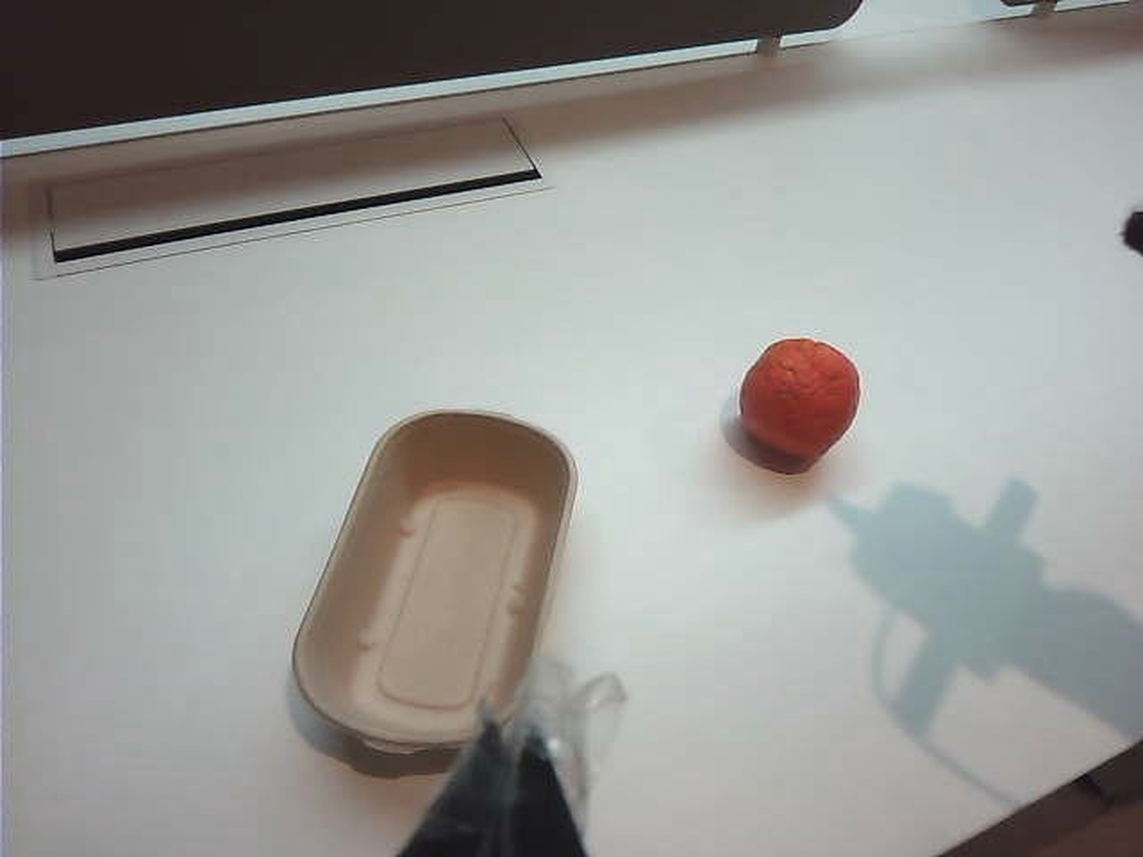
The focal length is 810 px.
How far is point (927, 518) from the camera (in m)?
0.52
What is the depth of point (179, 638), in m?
0.43
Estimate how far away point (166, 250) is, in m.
0.61
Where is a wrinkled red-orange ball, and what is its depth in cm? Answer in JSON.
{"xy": [799, 397], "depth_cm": 48.5}
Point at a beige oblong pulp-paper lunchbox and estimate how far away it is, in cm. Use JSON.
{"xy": [425, 611], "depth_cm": 44.5}
